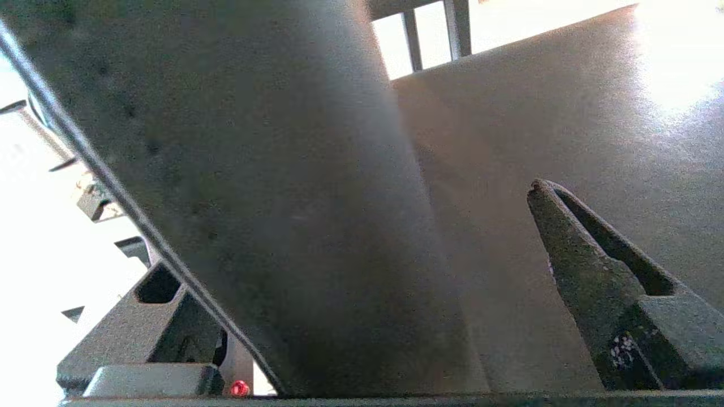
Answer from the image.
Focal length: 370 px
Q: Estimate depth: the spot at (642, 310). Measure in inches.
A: 2.7in
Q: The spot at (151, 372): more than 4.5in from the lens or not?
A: no
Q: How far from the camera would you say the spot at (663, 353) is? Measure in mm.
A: 63mm
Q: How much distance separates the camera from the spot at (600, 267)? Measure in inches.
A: 3.2in
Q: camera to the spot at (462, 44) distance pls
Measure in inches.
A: 31.9in
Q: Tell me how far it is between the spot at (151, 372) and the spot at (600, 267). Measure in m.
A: 0.091m
